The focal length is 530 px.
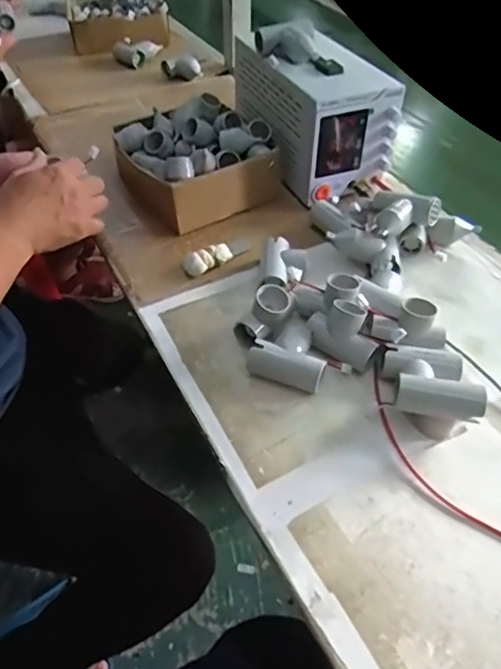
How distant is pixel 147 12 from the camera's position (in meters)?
1.162

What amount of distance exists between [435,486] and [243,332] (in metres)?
0.237

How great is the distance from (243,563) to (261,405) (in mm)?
755

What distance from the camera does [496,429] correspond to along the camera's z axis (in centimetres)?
49.5

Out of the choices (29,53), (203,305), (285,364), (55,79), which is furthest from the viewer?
(29,53)

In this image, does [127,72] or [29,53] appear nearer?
[127,72]

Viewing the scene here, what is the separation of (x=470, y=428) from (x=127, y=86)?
0.939 m

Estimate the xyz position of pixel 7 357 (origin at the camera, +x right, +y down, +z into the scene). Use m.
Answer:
(-0.329, 0.031, 0.718)

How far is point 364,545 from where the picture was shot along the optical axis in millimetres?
417

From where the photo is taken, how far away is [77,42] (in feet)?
3.738

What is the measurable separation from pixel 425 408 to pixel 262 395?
154mm

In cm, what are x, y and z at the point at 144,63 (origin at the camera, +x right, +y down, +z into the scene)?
(-22.5, -57.5, 112.2)

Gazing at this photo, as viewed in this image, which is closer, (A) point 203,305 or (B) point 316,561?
(B) point 316,561

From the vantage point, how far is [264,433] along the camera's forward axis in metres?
0.491

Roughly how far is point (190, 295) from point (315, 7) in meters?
1.402

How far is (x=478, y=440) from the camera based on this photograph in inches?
19.07

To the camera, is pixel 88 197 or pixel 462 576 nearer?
pixel 462 576

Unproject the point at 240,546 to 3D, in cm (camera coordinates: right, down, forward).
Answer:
(-2.3, 46.6, 116.2)

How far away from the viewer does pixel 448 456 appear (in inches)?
18.62

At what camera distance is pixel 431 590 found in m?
0.394

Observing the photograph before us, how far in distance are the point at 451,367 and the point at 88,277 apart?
1209 millimetres

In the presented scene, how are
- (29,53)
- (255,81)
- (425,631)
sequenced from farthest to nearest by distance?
(29,53) → (255,81) → (425,631)

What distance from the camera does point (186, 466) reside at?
1265 mm
